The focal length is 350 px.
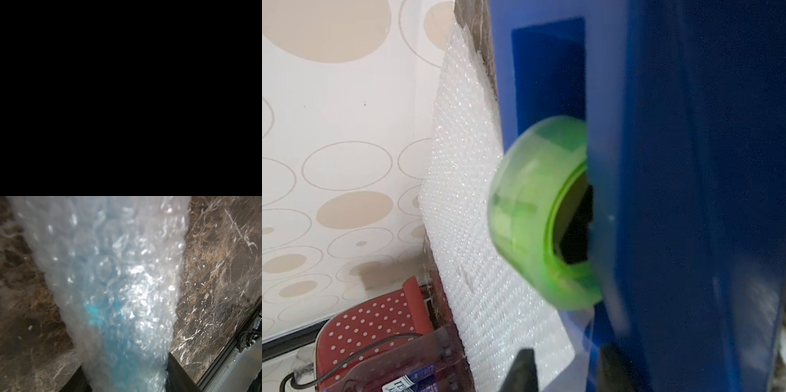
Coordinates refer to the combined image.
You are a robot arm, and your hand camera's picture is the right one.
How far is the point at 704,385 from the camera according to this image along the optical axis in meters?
0.09

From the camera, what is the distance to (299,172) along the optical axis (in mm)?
477

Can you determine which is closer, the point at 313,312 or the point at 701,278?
the point at 701,278

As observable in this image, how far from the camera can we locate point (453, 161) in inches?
13.76

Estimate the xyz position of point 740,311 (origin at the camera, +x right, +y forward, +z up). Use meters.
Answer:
(0.058, 0.088, -0.029)

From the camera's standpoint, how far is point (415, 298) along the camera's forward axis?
28.48 inches

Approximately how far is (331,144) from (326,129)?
0.03m

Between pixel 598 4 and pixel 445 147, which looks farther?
pixel 445 147

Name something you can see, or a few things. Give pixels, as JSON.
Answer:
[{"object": "blue tape dispenser", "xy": [691, 127]}]

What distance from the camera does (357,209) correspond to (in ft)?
1.96

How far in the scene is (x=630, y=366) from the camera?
8.5 cm

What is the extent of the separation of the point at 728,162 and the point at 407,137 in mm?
476

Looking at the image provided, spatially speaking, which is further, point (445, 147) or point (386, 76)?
point (386, 76)

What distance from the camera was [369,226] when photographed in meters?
0.65

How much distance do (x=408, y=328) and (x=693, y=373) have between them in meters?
0.67

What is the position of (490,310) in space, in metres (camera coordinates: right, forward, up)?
(-0.028, 0.339, -0.098)

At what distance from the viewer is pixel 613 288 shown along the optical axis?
0.07 m
